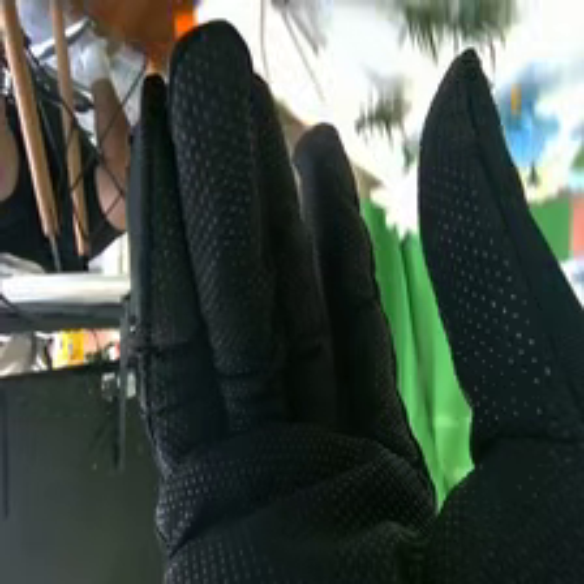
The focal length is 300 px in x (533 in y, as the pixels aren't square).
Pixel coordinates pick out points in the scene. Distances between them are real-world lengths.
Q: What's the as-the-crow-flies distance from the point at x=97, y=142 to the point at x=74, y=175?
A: 140 millimeters
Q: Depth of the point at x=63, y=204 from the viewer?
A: 862 millimeters
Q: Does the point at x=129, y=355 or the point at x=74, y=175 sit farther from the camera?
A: the point at x=74, y=175
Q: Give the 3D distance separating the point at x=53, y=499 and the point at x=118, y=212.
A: 566 millimeters
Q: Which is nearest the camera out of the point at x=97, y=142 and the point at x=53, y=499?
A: the point at x=53, y=499
